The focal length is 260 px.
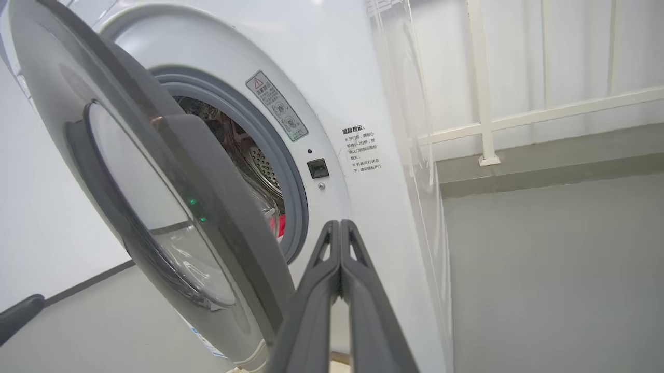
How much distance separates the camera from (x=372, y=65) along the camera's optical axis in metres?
0.216

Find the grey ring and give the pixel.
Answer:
(298, 207)

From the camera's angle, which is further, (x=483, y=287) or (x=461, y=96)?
(x=461, y=96)

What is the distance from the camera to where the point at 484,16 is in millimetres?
886

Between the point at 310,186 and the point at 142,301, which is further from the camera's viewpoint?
the point at 142,301

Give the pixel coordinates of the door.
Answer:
(130,171)

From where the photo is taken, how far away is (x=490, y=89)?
97.2cm

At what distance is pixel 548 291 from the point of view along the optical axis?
0.547m

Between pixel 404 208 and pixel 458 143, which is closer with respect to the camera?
pixel 404 208

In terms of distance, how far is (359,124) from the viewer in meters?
0.243

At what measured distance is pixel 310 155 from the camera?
0.984ft

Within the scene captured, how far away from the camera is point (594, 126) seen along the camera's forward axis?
3.080 ft

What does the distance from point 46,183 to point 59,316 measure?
0.701 m

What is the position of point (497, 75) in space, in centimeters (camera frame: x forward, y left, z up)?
(94.7, -64.8, 42.3)

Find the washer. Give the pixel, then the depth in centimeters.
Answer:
(332,77), 23.3 centimeters

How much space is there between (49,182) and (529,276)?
2116mm

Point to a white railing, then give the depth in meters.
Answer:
(519, 119), 0.909 meters

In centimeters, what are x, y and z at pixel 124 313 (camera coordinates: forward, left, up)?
(104.2, 87.1, -54.9)

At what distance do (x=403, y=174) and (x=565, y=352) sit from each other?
1.676ft

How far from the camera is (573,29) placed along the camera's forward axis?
0.811 m

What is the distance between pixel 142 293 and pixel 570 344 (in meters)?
1.507
